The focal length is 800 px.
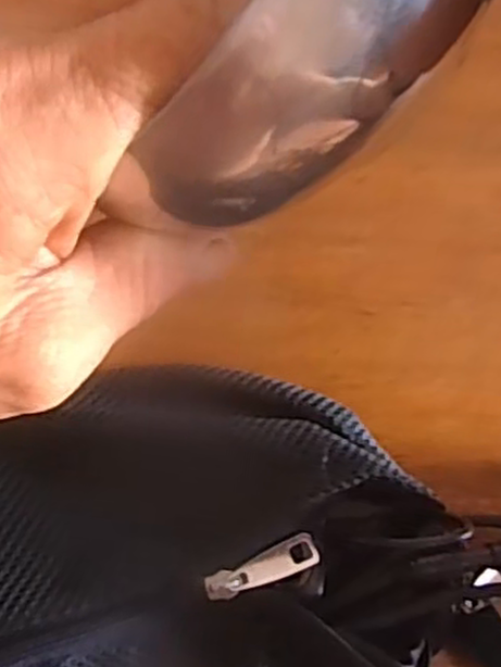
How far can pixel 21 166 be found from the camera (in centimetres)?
14.1

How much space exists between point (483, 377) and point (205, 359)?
4.52 inches

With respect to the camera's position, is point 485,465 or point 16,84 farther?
point 485,465

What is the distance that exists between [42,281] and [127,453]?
14.1cm

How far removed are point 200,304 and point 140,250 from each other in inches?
6.27

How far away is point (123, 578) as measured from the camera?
0.901ft

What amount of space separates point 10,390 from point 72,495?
0.132m

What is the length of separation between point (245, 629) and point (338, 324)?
0.451 feet

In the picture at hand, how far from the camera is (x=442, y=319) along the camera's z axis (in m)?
0.352

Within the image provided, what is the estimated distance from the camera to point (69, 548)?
27.9cm

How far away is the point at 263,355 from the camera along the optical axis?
34.7 cm

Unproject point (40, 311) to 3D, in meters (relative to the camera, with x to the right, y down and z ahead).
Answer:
(-0.044, -0.004, 0.168)

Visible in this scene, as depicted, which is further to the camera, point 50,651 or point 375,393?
point 375,393

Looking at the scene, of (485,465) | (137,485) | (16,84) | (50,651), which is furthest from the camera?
(485,465)

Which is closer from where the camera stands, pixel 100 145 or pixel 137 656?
pixel 100 145

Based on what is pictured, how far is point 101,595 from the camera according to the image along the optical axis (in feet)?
0.889

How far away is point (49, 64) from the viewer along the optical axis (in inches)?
5.54

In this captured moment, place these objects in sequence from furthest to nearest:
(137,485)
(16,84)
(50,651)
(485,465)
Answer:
(485,465)
(137,485)
(50,651)
(16,84)

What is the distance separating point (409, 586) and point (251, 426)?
8.8 cm

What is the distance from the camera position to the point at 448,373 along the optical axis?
34.8cm

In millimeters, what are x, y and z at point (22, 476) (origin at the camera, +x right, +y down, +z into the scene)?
(-87, 54, 292)

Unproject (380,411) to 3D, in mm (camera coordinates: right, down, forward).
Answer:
(53, 34, 342)

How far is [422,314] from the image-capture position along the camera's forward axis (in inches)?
13.87
